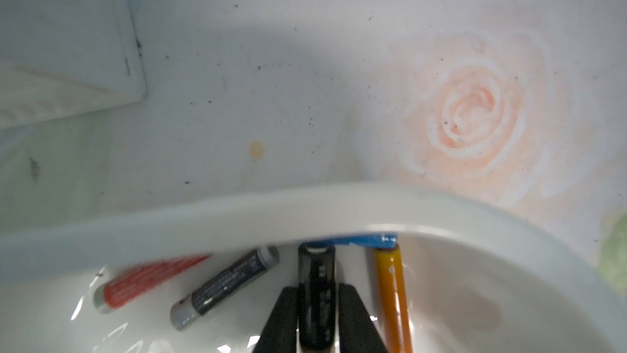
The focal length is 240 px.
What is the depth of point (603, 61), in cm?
9.5
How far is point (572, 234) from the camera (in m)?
0.098
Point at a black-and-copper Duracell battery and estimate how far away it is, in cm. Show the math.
Pixel: (316, 254)
Edge pixels: (298, 296), (335, 296)
Size in the image = 335 - 298 = 37 px
Physical size ≈ 1.3 cm
Depth = focal length * physical size / size in the image = 240 * 1.3 / 37 = 8.4 cm
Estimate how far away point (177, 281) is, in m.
0.089
